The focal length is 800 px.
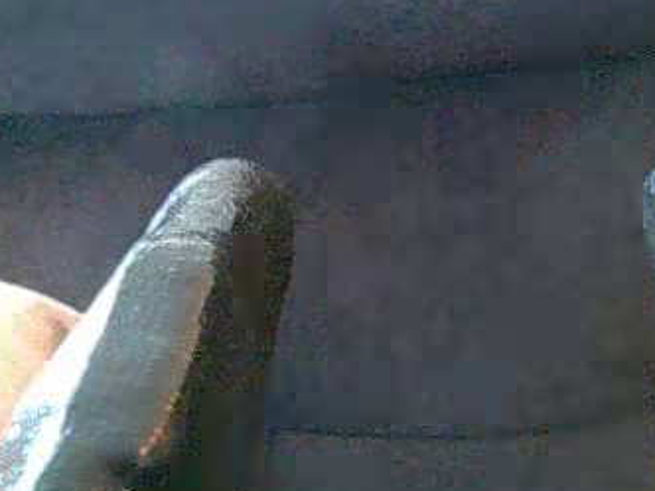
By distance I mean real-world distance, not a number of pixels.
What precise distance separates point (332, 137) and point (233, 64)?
6.4 cm

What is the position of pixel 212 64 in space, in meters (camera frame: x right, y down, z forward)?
(-0.061, -0.096, 0.424)

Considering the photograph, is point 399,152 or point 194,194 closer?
point 194,194

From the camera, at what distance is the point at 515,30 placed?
14.43 inches

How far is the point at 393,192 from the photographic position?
41.4 cm

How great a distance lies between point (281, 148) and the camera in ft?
1.42

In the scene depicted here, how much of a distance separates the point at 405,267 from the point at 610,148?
119 millimetres

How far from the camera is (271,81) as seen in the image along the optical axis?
0.42 meters

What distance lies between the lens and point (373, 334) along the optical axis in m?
0.43

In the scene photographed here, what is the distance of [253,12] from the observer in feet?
1.30

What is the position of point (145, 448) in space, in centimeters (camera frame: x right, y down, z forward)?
(-1.3, 1.4, 5.8)

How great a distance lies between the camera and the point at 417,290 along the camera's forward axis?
41.5 cm

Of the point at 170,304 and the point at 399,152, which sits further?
the point at 399,152

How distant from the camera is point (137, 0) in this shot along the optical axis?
1.360ft

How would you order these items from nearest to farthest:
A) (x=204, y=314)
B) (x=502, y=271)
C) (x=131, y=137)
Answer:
(x=204, y=314), (x=502, y=271), (x=131, y=137)

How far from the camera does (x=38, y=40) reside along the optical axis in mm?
449

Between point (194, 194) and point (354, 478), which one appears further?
point (354, 478)

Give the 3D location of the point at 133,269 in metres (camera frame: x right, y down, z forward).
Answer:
(-0.017, 0.002, 0.070)

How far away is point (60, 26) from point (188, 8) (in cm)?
8.0

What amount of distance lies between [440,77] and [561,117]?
0.06m

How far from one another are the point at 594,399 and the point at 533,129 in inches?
5.51

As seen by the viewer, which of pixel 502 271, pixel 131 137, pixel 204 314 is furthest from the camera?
pixel 131 137

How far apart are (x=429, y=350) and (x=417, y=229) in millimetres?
63
